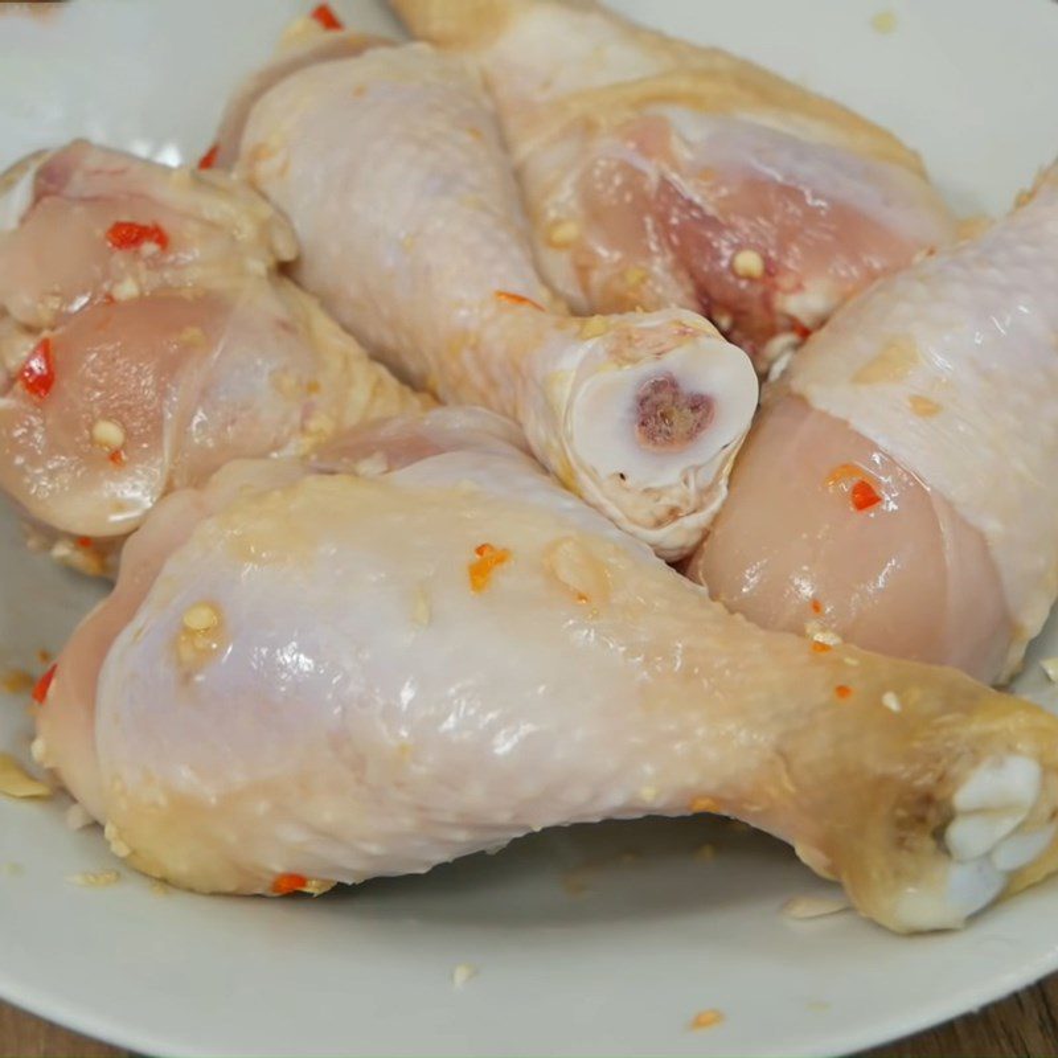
how far is the red chili flake at (x=136, y=236) from the cut bone end at (x=664, y=431) in real life
(A) 8 cm (B) 16 cm (C) 31 cm (D) 60 cm
A
What's the grasp width for the cut bone end at (x=664, y=431)?
(A) 3 cm (B) 5 cm
A
